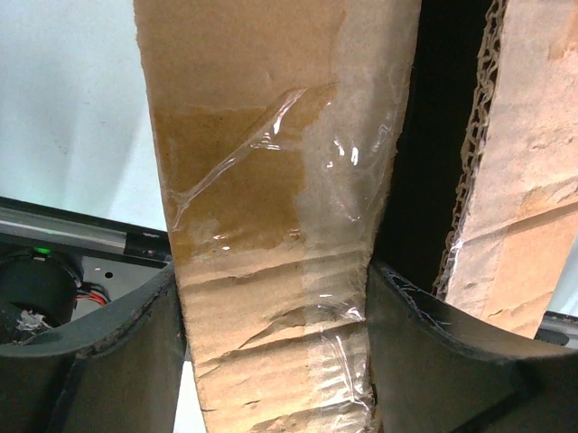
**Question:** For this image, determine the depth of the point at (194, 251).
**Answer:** Around 0.103 m.

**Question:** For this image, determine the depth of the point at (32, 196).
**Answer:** Around 0.279 m.

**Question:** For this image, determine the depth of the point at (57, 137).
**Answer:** Around 0.266 m.

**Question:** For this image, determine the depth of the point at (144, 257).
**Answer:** Around 0.325 m.

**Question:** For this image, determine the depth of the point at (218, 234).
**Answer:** Around 0.103 m.

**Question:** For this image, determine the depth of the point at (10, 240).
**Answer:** Around 0.283 m.

